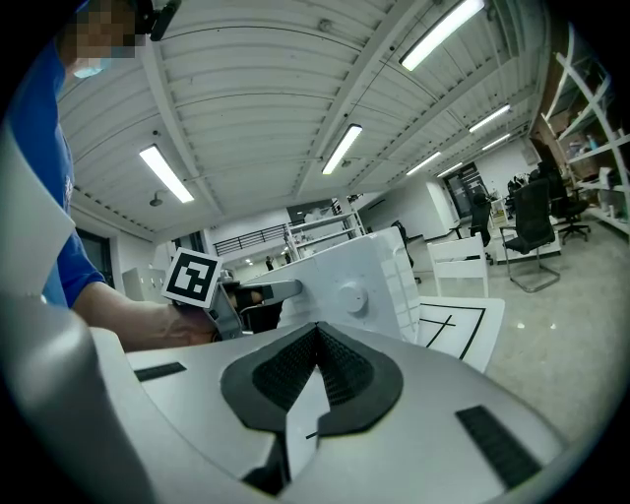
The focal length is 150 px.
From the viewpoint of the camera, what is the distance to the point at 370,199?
5.055 meters

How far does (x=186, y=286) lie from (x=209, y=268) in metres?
0.035

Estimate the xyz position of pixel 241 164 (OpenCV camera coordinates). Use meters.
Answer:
(-1.266, -1.428, 2.108)

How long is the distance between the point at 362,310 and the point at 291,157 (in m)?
2.913

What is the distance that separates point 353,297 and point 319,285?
66mm

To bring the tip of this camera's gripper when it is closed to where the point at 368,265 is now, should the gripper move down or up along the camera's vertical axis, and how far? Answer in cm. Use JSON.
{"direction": "up", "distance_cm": 3.5}

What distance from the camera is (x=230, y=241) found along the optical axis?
4627 millimetres

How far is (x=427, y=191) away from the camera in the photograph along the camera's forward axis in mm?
4299

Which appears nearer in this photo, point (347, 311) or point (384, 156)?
point (347, 311)

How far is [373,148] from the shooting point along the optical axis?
9.379 ft

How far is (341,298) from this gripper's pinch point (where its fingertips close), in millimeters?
96

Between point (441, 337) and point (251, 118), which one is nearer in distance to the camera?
point (441, 337)

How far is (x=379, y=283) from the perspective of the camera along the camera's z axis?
0.175 m

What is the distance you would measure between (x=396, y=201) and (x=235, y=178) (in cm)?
521.2

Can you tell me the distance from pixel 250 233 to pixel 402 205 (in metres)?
5.549

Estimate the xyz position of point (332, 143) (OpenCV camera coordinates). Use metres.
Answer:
(0.251, -1.913, 2.298)

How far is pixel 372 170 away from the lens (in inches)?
141.05

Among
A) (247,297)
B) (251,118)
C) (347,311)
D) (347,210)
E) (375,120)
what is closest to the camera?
(247,297)

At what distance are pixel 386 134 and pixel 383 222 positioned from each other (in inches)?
134.26

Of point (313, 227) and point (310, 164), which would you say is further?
point (313, 227)

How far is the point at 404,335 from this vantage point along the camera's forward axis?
6.97 inches

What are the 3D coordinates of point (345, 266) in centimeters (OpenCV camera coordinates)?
(3.7, 2.1, 19.9)

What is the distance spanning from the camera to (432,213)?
14.391 feet

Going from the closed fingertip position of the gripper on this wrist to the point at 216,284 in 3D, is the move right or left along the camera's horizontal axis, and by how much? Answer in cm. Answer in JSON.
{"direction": "left", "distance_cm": 11.3}

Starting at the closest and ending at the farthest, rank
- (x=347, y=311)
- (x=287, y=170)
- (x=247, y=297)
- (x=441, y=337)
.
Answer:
(x=247, y=297) < (x=347, y=311) < (x=441, y=337) < (x=287, y=170)

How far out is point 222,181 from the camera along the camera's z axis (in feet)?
7.593

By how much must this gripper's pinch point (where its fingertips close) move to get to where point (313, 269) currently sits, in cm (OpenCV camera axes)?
(0.0, -2.4, 12.8)
